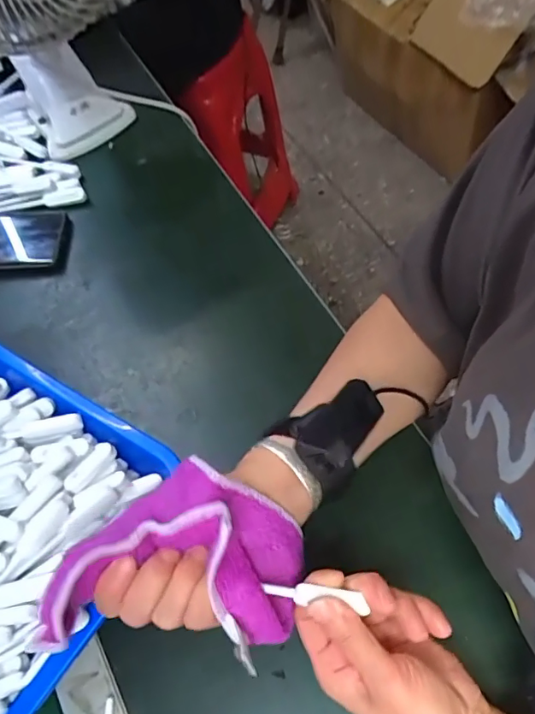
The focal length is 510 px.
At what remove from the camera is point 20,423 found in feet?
1.329

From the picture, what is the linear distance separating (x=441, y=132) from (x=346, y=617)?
135.6 centimetres

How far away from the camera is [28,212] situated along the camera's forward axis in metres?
0.608

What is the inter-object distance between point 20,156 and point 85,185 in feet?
0.305

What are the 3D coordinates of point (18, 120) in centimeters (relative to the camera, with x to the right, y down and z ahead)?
(-28.1, -25.4, 67.5)

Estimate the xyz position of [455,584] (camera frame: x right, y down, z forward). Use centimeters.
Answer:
(13.8, 16.7, 33.8)

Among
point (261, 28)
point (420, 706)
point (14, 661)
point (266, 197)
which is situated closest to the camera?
point (420, 706)

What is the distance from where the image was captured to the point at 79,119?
2.122ft

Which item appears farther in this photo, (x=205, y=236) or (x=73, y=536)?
(x=205, y=236)

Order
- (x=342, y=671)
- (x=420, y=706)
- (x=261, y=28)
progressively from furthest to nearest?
(x=261, y=28), (x=342, y=671), (x=420, y=706)

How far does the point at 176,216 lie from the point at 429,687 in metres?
0.517

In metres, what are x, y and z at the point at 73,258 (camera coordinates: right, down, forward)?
(-0.195, -0.089, 0.565)

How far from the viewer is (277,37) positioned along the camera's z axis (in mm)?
2044

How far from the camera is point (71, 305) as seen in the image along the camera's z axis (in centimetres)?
52.7

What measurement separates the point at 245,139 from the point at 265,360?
120.6cm

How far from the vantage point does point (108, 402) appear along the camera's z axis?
469 millimetres

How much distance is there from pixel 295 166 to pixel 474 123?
20.00 inches

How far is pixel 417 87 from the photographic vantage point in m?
1.558

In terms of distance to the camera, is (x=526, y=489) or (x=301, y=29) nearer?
(x=526, y=489)

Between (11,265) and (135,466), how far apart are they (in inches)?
10.64

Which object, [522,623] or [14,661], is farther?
[14,661]

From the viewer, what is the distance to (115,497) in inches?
14.43

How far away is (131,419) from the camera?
45.3cm
